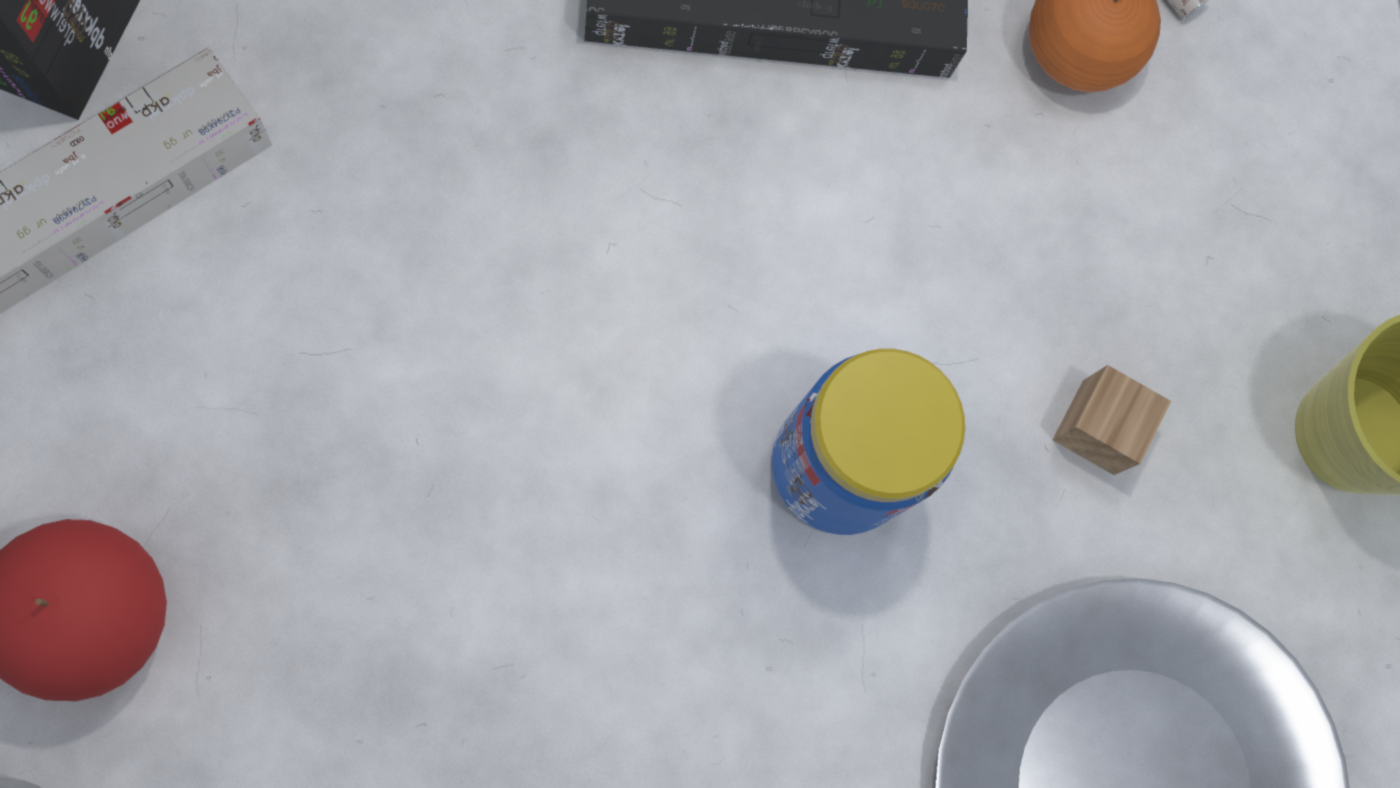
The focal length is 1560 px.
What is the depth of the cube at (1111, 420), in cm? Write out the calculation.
True span ≈ 4.5 cm
Edges: (1089, 460), (1134, 381)
Span in pixels = √((1134 − 1089)² + (460 − 381)²) = 91 px
Distance from the camera = focal length × true span / span in pixels = 1560 × 4.5 / 91 = 77.1 cm
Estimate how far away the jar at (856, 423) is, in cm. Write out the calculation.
True span ≈ 6.9 cm
Edges: (825, 372), (907, 508)
Span in pixels = √((907 − 825)² + (508 − 372)²) = 159 px
Distance from the camera = focal length × true span / span in pixels = 1560 × 6.9 / 159 = 67.7 cm
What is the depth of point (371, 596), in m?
0.735
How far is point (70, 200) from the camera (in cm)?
72.3
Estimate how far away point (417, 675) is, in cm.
73.0
